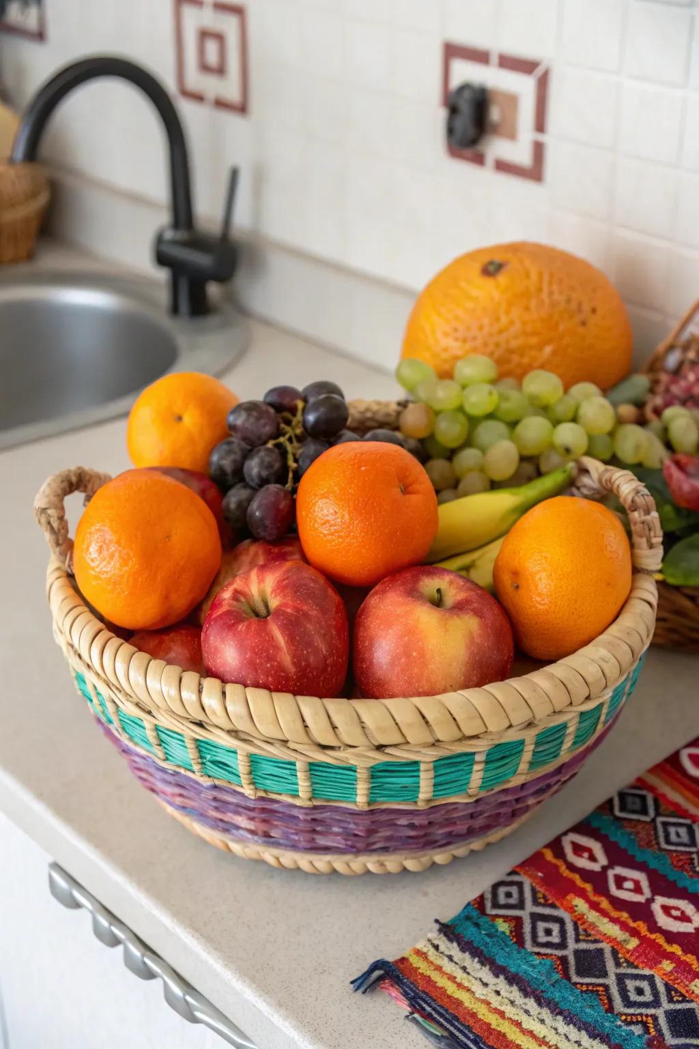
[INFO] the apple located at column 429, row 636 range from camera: 78.4 centimeters
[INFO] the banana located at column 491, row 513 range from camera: 91.5 centimeters
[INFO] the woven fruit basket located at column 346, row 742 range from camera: 74.7 centimeters
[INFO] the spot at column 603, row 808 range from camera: 89.4 centimeters
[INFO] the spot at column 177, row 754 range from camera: 79.9 centimeters
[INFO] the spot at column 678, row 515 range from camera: 97.1 centimeters
